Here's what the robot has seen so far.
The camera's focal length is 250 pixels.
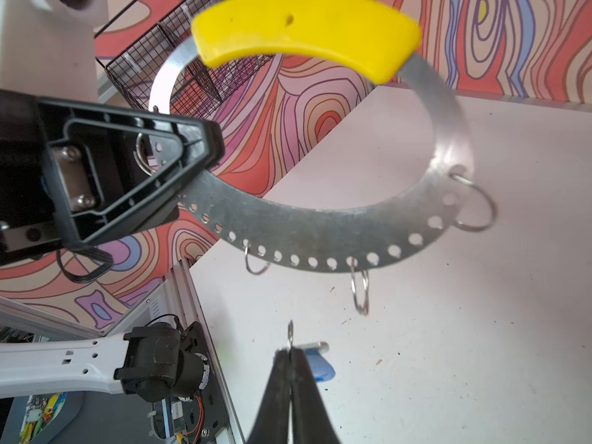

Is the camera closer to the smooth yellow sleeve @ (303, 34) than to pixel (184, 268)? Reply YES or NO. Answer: YES
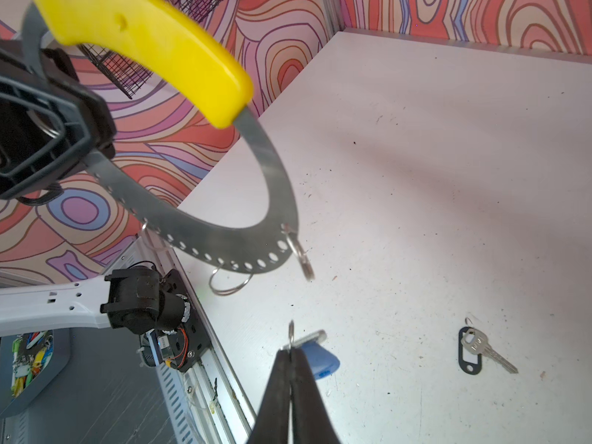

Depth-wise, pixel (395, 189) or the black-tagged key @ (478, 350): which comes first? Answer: black-tagged key @ (478, 350)
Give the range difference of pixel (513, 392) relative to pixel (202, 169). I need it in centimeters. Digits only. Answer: -42.6
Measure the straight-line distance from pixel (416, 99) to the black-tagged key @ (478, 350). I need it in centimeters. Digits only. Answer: 41.9
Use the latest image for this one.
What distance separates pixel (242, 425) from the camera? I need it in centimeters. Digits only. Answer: 36.2
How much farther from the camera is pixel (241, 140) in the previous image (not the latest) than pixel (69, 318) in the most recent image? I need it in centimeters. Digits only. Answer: 29.1
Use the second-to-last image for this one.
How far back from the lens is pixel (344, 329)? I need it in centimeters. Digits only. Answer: 38.5
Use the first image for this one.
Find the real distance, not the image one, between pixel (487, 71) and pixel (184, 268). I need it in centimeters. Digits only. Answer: 80.2
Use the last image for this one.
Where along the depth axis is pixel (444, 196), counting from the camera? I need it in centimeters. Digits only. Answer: 39.4
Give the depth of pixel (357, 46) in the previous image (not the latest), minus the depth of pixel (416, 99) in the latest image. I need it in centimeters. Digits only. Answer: -42.2
